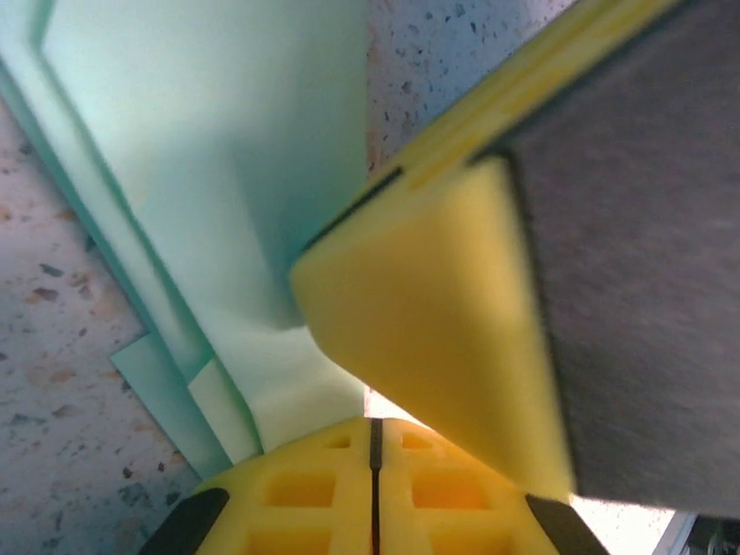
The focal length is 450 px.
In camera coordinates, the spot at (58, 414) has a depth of 6 centimetres.
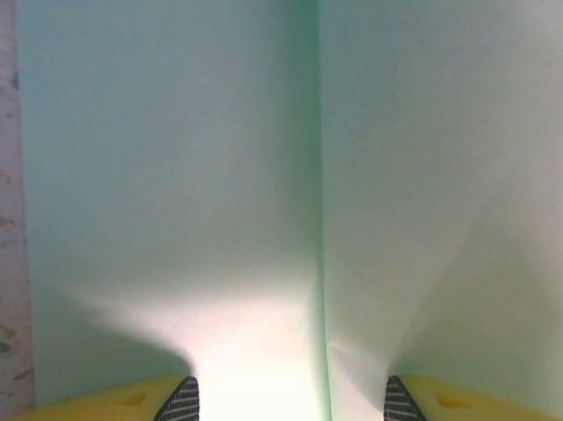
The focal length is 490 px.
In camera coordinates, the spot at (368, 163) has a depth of 9 centimetres.
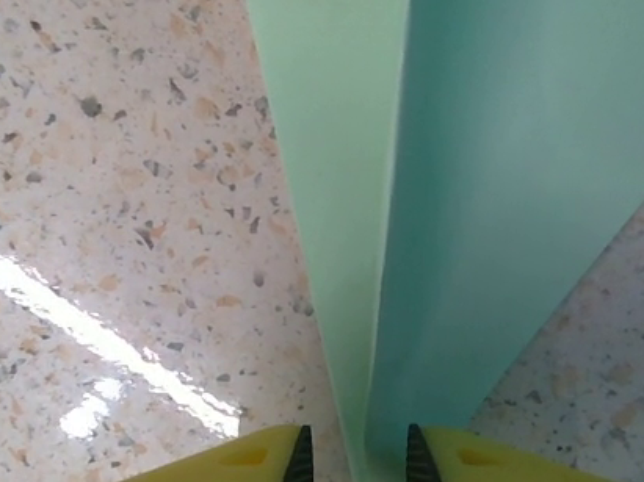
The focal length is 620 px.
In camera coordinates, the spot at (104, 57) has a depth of 11 centimetres.
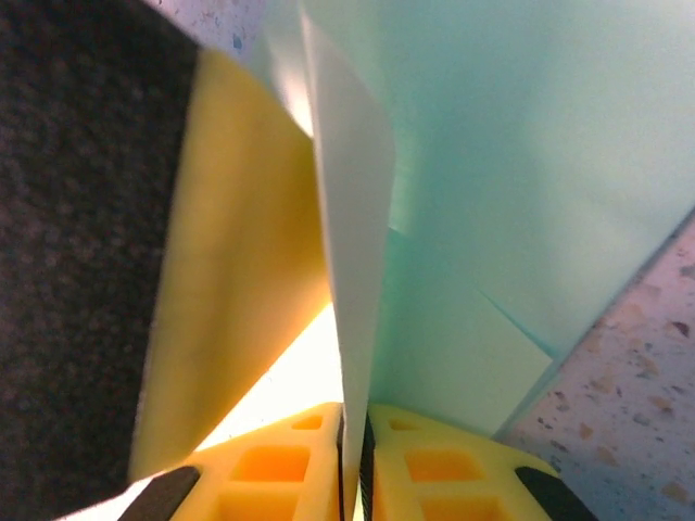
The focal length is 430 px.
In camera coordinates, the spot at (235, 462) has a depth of 7 centimetres.
